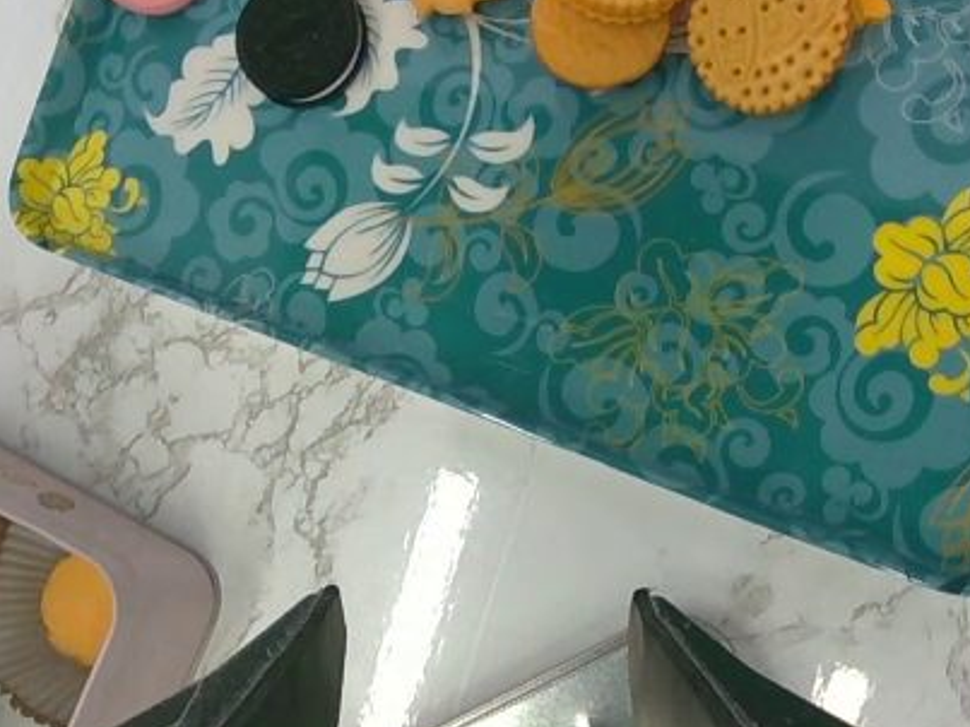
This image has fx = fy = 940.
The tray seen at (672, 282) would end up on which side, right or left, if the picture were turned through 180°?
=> left
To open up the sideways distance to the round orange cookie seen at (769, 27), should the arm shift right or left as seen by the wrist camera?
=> left
